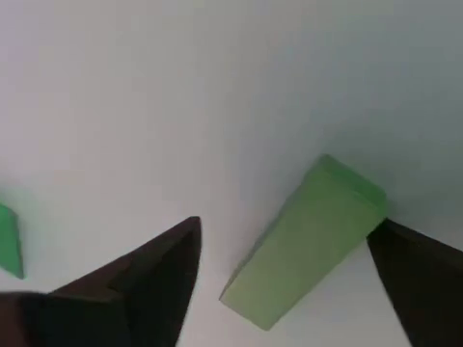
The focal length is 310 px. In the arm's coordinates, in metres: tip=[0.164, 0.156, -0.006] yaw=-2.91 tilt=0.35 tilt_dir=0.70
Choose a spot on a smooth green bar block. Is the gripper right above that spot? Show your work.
Smooth green bar block: pixel (305, 242)
Where the gripper would land: (286, 229)
Offset right in the image ≈ 0.007 m
Offset up in the image ≈ 0.004 m
Image right, in the arm's axes = (cos(yaw), sin(yaw)) = (cos(-2.91), sin(-2.91)) = (-0.973, -0.230)
Image up, in the arm's axes = (-sin(yaw), cos(yaw)) = (0.230, -0.973)
Move = offset right × image right + offset up × image up = 0.007 × (-0.973, -0.230) + 0.004 × (0.230, -0.973) = (-0.006, -0.006) m
New position = tip + move = (0.164, 0.156) + (-0.006, -0.006) = (0.158, 0.150) m
Distance to move = √((-0.006)² + (-0.006)²) = 0.008 m
Lined up (within 0.02 m)? 0.008 < 0.02, so yes
